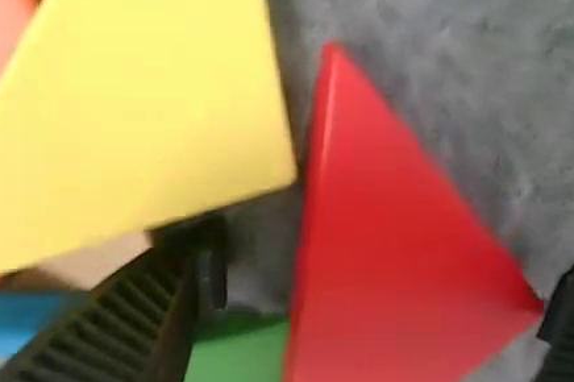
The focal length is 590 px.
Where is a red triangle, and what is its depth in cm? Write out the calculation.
Location: (374, 223)
Endpoints: (296, 250), (521, 274)
Size in pixels = sqrt((521 - 296)**2 + (274 - 250)**2) = 226 px
Real size ~ 4.3 cm
Depth = focal length * real size / size in pixels = 590 * 4.3 / 226 = 11.2 cm
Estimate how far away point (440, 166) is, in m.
0.11
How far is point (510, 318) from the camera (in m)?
0.11
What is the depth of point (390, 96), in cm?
10.4
